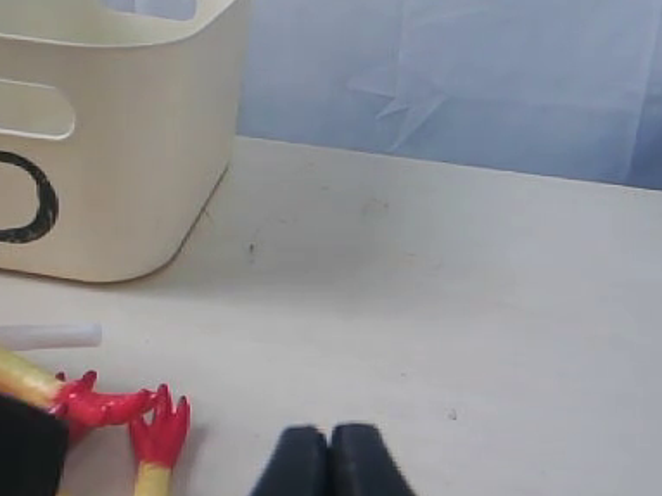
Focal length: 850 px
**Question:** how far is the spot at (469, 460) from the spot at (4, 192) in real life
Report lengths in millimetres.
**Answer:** About 279mm.

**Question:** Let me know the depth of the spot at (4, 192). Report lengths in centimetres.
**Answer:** Roughly 45.8cm.

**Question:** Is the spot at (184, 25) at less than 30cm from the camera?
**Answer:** no

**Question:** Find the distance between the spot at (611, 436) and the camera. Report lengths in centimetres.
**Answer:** It's about 42.7cm away.

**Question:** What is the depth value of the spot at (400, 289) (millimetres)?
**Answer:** It's roughly 524mm from the lens.

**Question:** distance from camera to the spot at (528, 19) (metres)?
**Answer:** Around 0.750m.

